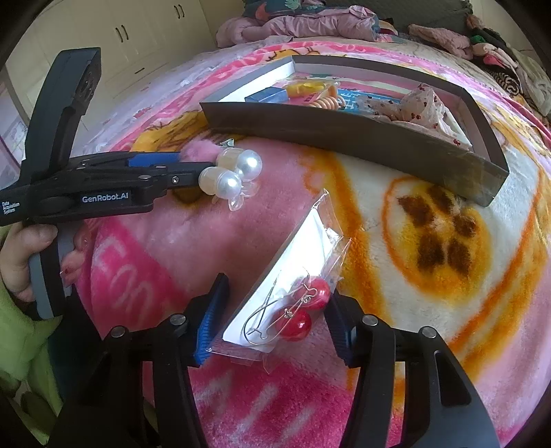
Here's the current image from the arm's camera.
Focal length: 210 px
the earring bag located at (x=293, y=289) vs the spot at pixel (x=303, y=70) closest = earring bag located at (x=293, y=289)
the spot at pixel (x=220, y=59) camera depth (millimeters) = 640
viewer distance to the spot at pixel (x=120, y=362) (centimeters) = 4.5
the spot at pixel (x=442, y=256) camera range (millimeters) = 99
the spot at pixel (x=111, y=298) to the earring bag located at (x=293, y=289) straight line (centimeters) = 15.4
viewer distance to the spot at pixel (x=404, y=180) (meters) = 0.131
